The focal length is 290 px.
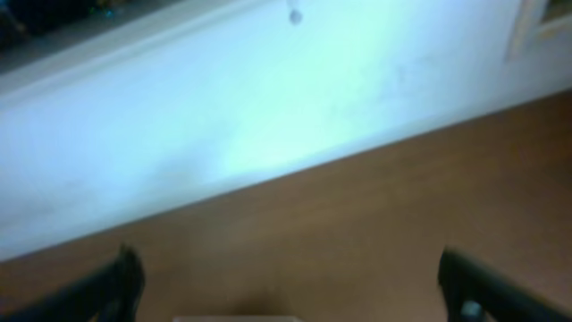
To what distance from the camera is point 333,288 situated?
481 mm

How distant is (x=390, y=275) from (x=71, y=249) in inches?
28.66

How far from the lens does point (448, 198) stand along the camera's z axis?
515 millimetres

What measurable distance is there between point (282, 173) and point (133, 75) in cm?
35.2

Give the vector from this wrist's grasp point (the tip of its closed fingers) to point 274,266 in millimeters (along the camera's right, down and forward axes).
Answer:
(-16, 160, 438)

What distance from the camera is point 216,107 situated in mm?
526

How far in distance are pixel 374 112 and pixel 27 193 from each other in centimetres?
75.1

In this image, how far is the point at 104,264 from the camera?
2.122 ft

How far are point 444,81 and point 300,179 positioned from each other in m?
0.336

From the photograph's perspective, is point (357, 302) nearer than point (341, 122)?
Yes

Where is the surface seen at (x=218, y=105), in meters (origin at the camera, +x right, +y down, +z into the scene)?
(-0.117, -0.099, 0.523)

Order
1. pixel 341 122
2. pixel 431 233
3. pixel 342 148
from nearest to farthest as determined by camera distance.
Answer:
pixel 431 233, pixel 341 122, pixel 342 148

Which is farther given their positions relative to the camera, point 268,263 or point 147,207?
point 147,207

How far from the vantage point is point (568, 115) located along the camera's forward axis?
54.3 cm

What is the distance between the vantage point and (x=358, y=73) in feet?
1.650

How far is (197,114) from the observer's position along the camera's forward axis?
530 mm

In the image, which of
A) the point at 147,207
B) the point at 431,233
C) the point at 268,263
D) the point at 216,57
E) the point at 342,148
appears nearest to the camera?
the point at 216,57

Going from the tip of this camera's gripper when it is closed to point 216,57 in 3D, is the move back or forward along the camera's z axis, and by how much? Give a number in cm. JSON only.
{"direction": "forward", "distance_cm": 36.0}

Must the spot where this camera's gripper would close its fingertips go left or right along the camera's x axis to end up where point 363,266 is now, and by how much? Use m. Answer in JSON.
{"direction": "right", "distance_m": 0.135}

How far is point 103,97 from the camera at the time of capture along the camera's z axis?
0.481 meters

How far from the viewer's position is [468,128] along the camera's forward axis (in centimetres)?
58.7

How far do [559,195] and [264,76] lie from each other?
1.709 ft

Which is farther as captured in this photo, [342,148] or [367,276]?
[342,148]

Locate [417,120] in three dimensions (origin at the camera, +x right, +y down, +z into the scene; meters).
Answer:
(0.283, -0.083, 0.608)

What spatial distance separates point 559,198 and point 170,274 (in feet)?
2.319

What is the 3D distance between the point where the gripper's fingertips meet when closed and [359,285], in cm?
43.3

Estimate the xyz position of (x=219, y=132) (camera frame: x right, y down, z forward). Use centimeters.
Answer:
(-12.6, -5.3, 57.0)
